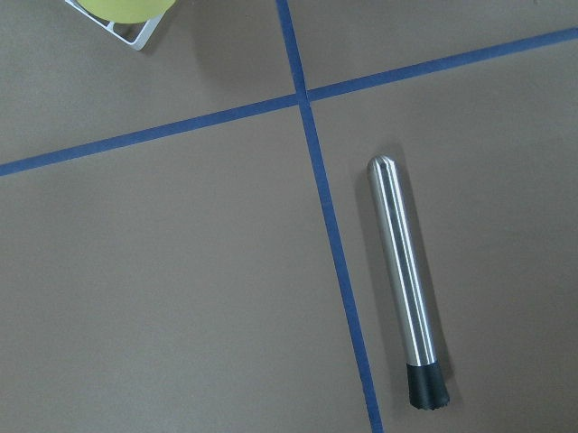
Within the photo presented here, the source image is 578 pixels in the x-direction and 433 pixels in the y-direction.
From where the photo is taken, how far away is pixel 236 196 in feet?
1.185

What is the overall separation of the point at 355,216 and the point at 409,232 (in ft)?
0.151

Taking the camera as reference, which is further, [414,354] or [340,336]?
[340,336]

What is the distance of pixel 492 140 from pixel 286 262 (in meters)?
0.201

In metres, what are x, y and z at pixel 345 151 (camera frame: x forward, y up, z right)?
(0.356, 0.058, 0.047)

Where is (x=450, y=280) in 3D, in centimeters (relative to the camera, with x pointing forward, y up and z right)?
(35.7, -5.2, 13.6)

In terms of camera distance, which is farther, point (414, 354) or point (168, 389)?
point (168, 389)

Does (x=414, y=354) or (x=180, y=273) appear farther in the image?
(x=180, y=273)

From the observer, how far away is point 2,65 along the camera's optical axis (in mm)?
365

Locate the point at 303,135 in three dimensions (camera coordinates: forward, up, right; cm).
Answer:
(35.7, 7.1, 1.2)

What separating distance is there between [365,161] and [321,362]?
6.95 inches

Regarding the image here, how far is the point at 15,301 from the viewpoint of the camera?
0.373 metres

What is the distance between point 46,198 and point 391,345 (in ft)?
1.071

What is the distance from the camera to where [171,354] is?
0.369 metres

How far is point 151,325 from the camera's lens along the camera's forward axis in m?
0.369

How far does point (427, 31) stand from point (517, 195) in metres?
0.157

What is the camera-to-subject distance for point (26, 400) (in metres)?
0.376

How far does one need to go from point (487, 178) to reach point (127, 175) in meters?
0.306

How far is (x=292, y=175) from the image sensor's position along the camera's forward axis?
0.359m

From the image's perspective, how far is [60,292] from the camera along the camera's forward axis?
37.1 centimetres

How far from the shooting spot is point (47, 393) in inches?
14.75
